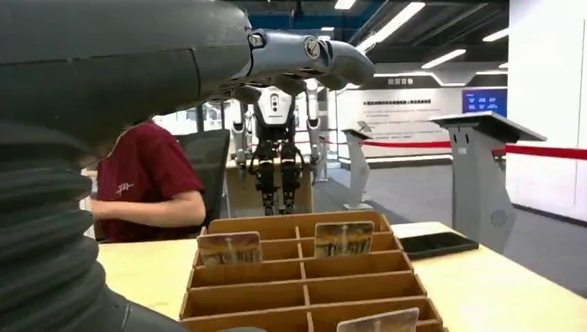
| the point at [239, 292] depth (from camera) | 244 mm |
